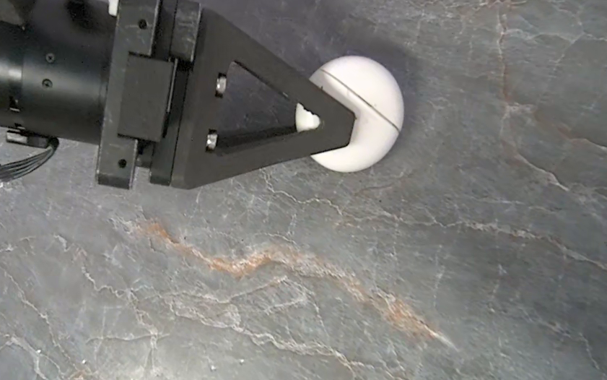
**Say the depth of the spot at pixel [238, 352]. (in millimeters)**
About 241 millimeters

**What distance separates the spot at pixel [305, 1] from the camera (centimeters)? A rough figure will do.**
About 28 centimeters

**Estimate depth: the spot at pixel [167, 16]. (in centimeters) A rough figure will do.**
About 16 centimeters

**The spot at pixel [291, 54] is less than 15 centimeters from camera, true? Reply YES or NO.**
NO

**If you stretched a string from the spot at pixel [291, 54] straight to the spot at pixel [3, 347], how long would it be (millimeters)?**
About 240 millimeters

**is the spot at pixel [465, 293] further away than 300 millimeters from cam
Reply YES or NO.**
NO

